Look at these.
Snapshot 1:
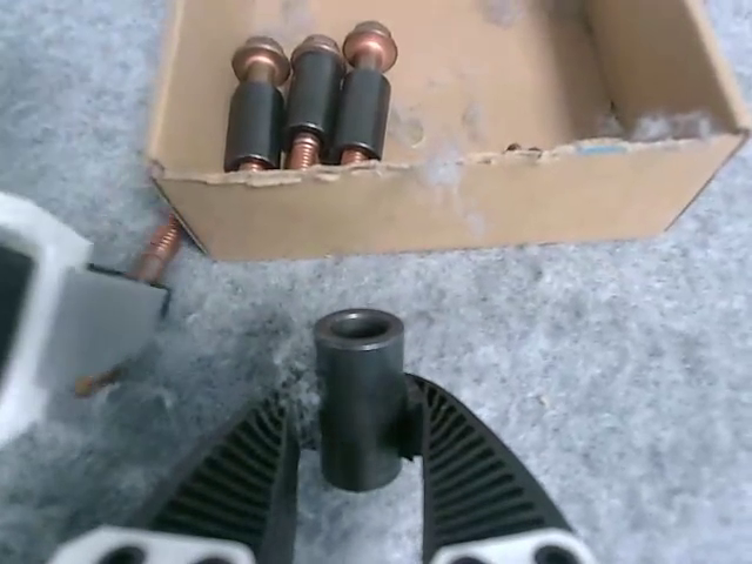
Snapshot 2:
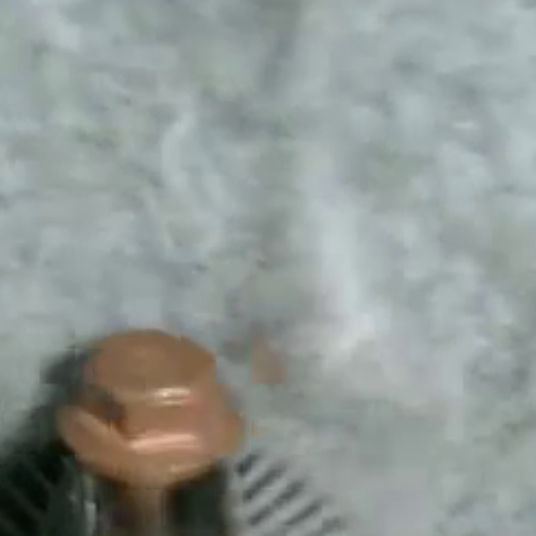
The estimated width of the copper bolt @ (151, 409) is 2 centimeters.
